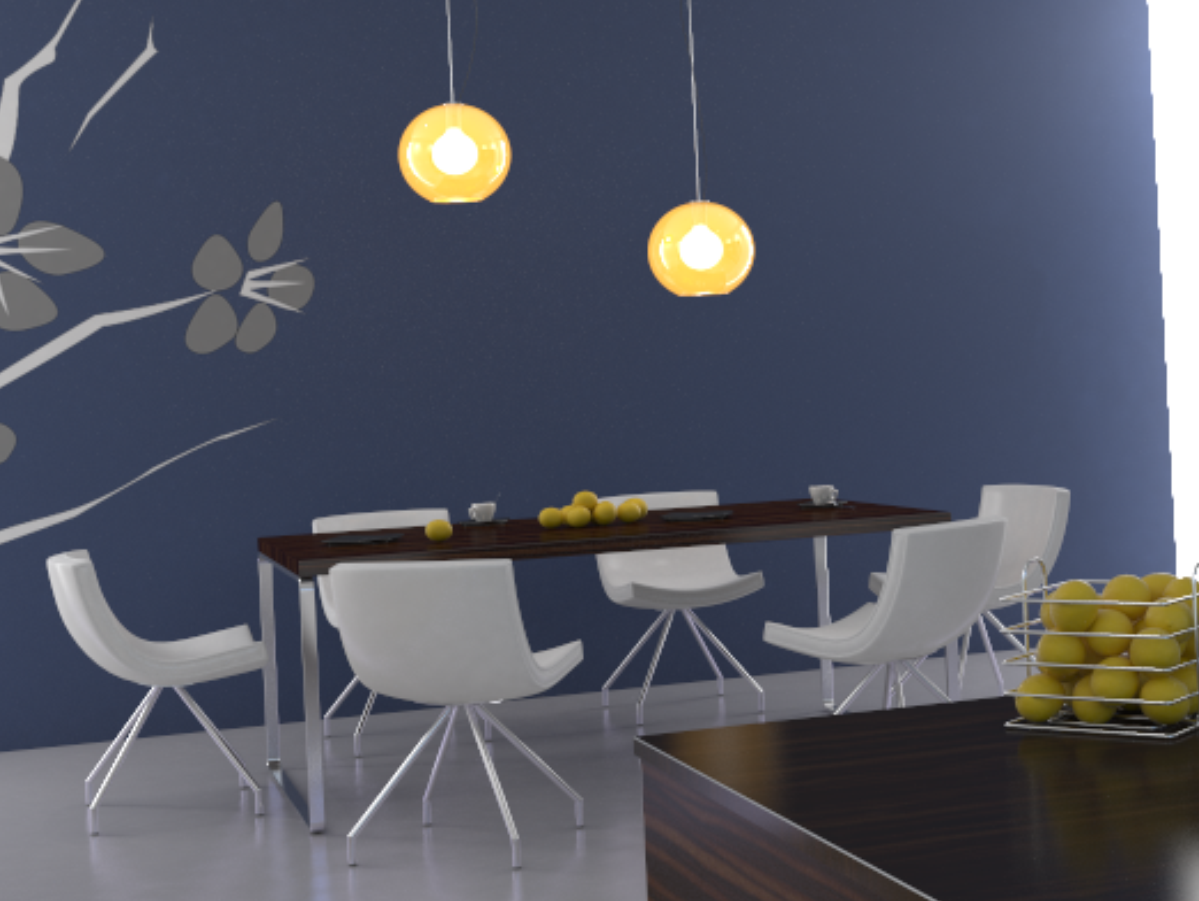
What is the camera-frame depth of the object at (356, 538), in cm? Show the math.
Edge pixels: (320, 541), (403, 538)
Actual size across the line of sight ≈ 25.8 cm
Size in the image = √((403 − 320)² + (541 − 538)²) = 83 px
Focal length ≈ 2040 px
Distance from the camera = focal length × actual size ÷ size in the image = 2040 × 25.8 ÷ 83 = 634.1 cm
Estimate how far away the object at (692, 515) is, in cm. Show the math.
Edge pixels: (661, 516), (733, 513)
Actual size across the line of sight ≈ 23.7 cm
Size in the image = √((733 − 661)² + (516 − 513)²) = 72 px
Distance from the camera = focal length × actual size ÷ size in the image = 2040 × 23.7 ÷ 72 = 671.5 cm
